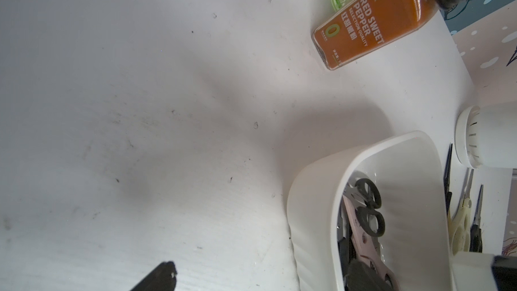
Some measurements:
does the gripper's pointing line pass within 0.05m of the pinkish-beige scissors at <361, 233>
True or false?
false
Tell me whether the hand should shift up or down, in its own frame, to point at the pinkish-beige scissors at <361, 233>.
down
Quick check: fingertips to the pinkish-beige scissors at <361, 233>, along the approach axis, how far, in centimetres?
~7.4cm
